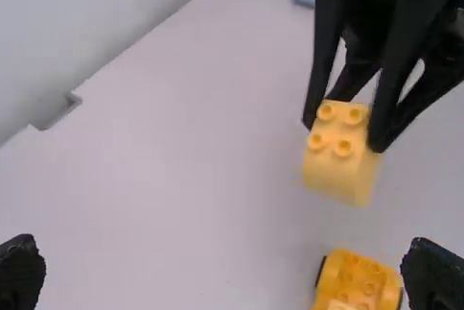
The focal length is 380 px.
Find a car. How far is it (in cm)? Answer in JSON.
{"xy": [359, 291], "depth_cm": 27.8}
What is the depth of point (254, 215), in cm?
35.2
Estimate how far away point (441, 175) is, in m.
0.357
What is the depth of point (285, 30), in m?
0.538
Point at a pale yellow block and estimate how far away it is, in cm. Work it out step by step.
Pixel: (339, 168)
Edges: (332, 198), (354, 103)
Apparent size = √((354 - 332)² + (198 - 103)²) = 98 px
Physical size ≈ 4.7 cm
Depth = focal length × physical size / apparent size = 380 × 4.7 / 98 = 18.2 cm
